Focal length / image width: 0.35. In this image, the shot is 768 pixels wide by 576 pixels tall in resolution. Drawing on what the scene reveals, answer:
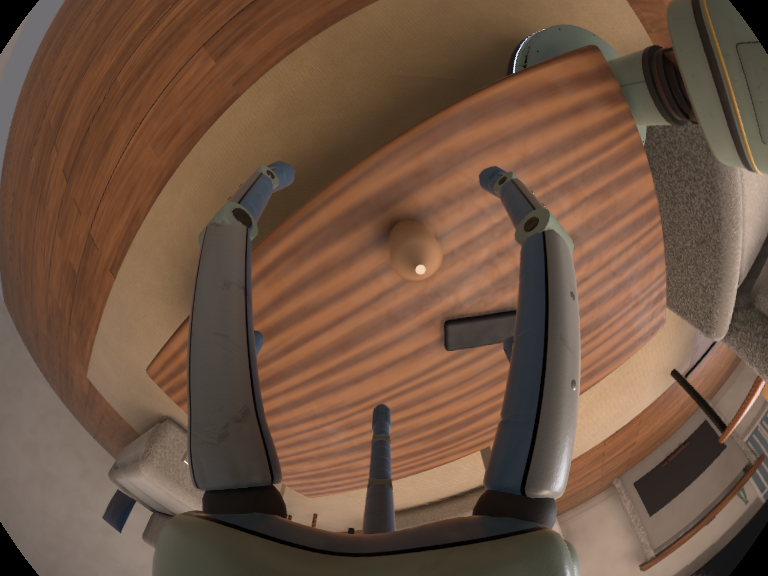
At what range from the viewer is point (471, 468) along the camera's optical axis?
53.85 inches

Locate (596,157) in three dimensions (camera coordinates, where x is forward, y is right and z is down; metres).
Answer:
(0.316, 0.355, -0.218)

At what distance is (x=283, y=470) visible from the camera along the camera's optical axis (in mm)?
667

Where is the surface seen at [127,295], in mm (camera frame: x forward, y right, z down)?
(915, -1272, 37)

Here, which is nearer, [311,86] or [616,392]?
[311,86]

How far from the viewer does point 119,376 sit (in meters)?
1.178

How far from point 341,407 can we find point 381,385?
0.360 feet

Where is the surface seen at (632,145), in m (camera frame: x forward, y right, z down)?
(0.296, 0.456, -0.261)

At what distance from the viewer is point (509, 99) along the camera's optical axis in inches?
11.61

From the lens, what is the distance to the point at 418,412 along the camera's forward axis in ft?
1.740

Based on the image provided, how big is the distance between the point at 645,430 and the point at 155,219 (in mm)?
3864

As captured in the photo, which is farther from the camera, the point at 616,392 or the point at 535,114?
the point at 616,392

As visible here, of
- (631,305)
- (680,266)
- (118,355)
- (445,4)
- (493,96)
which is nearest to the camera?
(493,96)

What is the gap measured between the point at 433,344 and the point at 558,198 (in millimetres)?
324

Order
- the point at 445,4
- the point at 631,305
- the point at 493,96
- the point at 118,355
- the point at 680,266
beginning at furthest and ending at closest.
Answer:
1. the point at 118,355
2. the point at 680,266
3. the point at 445,4
4. the point at 631,305
5. the point at 493,96

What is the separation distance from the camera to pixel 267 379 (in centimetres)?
50.1

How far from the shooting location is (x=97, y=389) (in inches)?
51.67

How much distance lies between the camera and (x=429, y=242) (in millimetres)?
287

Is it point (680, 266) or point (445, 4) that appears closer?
point (445, 4)

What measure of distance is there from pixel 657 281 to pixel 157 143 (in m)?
1.613

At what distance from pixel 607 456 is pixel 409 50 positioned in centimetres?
318.8

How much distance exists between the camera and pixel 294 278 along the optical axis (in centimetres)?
41.1

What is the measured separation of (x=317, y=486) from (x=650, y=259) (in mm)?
1114
